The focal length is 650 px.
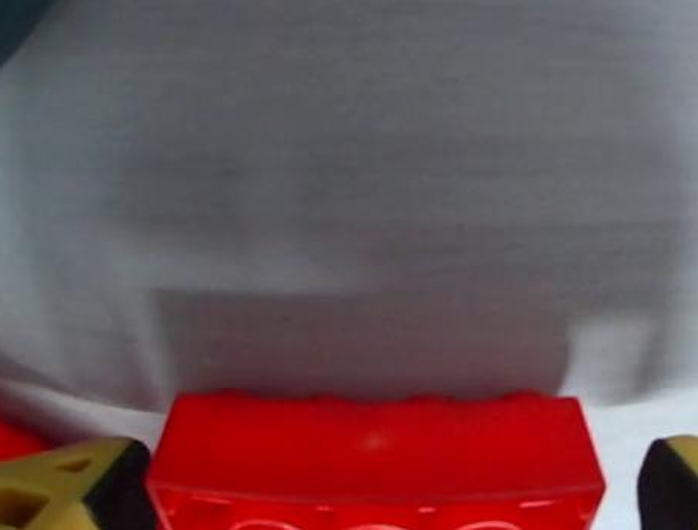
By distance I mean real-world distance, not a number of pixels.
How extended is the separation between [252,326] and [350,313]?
14 millimetres

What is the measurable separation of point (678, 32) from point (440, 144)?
3.4 centimetres

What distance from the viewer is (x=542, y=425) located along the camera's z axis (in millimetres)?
89

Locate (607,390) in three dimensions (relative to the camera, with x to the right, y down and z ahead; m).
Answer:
(0.042, 0.021, 0.098)

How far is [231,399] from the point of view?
0.096 m

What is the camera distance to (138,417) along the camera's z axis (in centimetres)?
10.5

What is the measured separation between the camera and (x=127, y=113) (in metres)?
0.077

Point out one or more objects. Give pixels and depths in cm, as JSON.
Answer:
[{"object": "red brick", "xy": [374, 454], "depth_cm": 8.6}, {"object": "desk", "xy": [390, 109], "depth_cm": 7.5}]

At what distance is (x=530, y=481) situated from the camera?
80mm

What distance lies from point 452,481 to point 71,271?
0.062 m

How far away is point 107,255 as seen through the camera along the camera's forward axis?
0.088 metres

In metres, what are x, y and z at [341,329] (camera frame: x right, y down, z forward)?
(-0.001, 0.009, 0.092)

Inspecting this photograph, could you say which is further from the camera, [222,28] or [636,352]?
[636,352]

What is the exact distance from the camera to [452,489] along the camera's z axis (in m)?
0.080

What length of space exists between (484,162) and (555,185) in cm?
1.0

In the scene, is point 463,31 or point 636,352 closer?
point 463,31

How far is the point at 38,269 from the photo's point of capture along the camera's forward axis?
90mm

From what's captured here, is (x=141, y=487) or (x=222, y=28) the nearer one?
(x=222, y=28)
